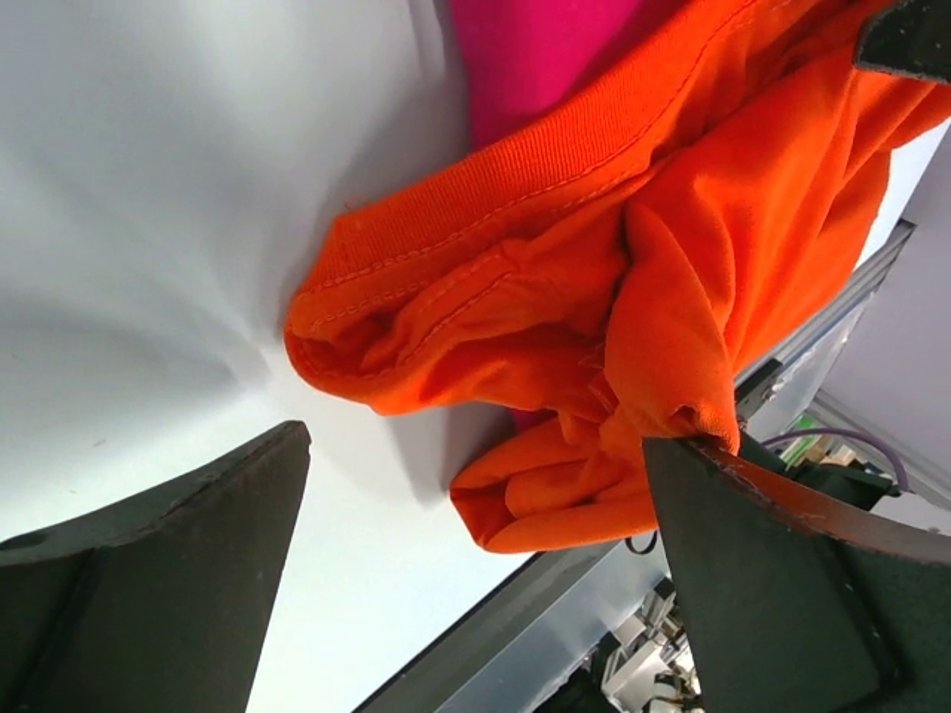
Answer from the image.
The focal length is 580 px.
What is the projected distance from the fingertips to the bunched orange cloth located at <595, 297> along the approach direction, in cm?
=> 3.1
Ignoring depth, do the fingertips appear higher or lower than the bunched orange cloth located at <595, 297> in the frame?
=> Lower.
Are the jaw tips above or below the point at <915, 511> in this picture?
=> Above.
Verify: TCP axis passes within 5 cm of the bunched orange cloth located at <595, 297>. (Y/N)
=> Y.
